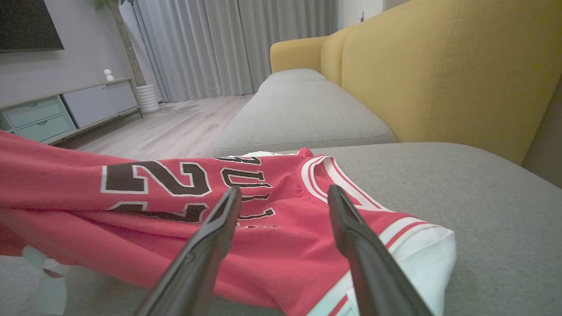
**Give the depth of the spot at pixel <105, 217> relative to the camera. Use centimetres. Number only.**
14.7

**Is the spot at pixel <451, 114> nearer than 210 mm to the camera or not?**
No

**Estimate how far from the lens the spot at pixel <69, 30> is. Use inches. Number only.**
85.5

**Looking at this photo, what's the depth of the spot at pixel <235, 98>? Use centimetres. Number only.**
331.4

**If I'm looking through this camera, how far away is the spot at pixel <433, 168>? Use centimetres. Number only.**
33.0

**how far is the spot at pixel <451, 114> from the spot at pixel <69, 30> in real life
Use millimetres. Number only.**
3463

